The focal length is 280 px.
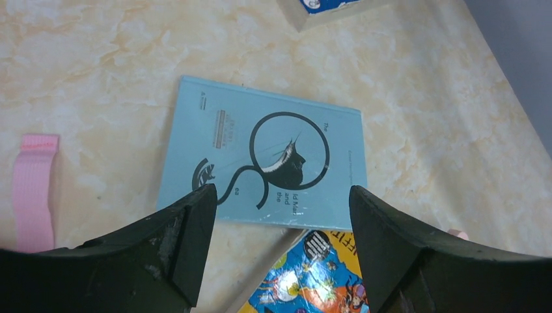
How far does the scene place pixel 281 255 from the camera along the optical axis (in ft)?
0.911

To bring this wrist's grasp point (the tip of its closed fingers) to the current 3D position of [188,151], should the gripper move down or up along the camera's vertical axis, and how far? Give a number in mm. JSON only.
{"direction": "up", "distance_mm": 24}

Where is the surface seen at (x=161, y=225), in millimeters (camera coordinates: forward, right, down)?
(89, -38, 22)

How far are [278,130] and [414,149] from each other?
0.211m

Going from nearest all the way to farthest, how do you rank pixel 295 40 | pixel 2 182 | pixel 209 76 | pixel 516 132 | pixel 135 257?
pixel 135 257 < pixel 2 182 < pixel 209 76 < pixel 295 40 < pixel 516 132

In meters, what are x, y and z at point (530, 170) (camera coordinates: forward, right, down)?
(0.470, 0.423, 0.024)

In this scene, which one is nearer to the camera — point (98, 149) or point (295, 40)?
point (98, 149)

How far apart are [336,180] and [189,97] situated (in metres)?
0.179

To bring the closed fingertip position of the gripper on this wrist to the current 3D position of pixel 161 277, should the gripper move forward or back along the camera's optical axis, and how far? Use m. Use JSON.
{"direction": "back", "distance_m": 0.065}

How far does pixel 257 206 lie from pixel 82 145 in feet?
0.574

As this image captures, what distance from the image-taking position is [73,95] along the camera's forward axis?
10.62 inches

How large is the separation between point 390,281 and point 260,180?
0.660 ft

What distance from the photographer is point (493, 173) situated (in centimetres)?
43.8

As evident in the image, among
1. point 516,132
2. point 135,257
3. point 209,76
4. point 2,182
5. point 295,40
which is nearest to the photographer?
point 135,257

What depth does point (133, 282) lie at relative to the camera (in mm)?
68

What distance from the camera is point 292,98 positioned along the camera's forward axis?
1.077 ft

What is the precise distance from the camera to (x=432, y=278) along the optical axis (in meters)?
0.065

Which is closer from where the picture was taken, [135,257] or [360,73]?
[135,257]

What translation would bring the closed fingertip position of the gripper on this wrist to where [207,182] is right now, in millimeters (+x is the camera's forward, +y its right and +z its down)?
(117, -69, 6)

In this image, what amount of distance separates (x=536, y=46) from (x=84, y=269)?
708mm

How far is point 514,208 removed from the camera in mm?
436

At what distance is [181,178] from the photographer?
26.0cm

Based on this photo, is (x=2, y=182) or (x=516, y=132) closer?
(x=2, y=182)

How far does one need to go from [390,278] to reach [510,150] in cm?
51.1

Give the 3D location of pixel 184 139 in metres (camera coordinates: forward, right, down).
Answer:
(0.275, -0.094, -0.017)

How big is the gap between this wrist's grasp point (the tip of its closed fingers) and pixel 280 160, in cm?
14.9

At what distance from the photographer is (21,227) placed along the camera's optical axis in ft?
0.759
